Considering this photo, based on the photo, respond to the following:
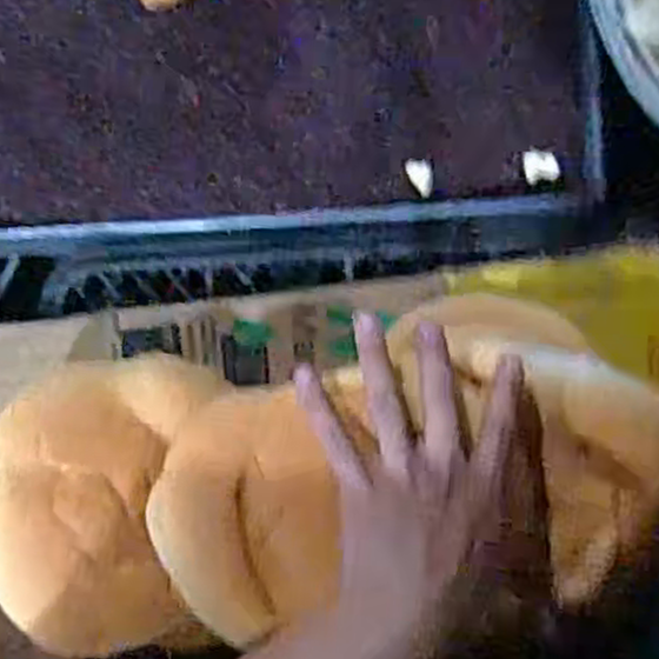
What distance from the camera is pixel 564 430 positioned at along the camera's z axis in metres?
0.480

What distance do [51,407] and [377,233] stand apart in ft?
0.791

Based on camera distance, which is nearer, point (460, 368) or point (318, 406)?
point (318, 406)

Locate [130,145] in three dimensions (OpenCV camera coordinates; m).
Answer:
(-0.139, -0.128, 0.626)

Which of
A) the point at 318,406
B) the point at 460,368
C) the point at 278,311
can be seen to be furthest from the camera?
the point at 278,311

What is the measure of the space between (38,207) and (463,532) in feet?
1.233

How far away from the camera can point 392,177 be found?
0.609 m

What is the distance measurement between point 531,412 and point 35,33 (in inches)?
16.76

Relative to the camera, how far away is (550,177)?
0.620 m

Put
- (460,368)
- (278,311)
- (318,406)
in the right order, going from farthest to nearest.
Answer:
1. (278,311)
2. (460,368)
3. (318,406)

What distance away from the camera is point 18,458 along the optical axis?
1.558 ft

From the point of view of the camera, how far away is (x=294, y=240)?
0.605 metres

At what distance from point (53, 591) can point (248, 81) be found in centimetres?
35.5

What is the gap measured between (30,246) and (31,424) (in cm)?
17.0

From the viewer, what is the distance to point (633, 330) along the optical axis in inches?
21.80

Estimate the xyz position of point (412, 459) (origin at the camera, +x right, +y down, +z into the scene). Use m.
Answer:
(0.038, 0.062, 0.438)

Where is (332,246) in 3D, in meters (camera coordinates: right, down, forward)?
(0.000, -0.054, 0.604)

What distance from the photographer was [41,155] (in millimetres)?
627

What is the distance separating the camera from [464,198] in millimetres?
609

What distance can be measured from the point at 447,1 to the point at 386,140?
100 millimetres

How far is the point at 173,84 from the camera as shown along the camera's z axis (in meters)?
0.624

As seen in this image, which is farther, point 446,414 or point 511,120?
point 511,120
